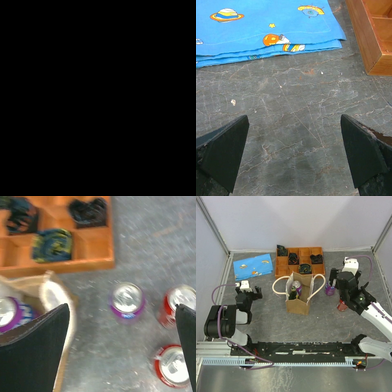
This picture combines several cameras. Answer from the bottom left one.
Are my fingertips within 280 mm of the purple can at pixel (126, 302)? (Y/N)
Y
